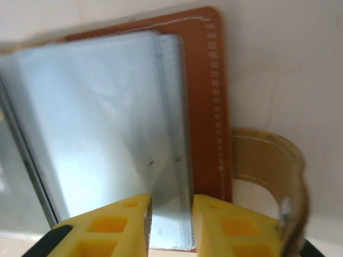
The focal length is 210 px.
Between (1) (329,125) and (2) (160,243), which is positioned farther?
(2) (160,243)

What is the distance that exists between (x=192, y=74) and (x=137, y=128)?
0.03 meters

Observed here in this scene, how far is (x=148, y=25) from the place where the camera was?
73mm

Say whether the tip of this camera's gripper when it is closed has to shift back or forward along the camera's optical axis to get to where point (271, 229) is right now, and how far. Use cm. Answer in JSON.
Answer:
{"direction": "back", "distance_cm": 3.1}

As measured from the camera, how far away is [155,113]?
7.9cm

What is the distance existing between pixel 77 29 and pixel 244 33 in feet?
0.20

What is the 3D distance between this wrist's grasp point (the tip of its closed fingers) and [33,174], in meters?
0.07

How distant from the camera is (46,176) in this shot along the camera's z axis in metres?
0.10

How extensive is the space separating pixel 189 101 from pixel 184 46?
0.061ft

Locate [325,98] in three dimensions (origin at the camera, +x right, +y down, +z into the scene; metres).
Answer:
(0.052, -0.010, 0.069)

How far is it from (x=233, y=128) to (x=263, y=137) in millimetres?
11

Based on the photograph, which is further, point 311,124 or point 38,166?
point 38,166

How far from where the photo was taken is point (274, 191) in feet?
0.28

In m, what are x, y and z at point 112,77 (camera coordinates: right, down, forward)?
(-0.021, -0.019, 0.078)

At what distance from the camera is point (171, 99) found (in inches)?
3.00

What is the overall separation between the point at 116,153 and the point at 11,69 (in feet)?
0.18

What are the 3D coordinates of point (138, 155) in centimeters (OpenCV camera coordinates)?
(-1.3, 1.1, 8.7)

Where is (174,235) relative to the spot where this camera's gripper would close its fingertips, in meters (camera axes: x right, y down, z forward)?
(0.000, 0.016, 0.003)

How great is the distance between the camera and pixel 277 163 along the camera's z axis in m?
0.08

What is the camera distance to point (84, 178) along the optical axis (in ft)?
0.32

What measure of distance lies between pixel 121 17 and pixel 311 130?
7.9 cm

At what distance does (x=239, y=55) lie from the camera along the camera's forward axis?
7.1cm

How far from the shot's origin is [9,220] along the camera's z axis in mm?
119

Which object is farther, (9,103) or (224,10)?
(9,103)

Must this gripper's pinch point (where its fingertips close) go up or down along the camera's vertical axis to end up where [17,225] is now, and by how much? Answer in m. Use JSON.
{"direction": "down", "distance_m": 0.022}
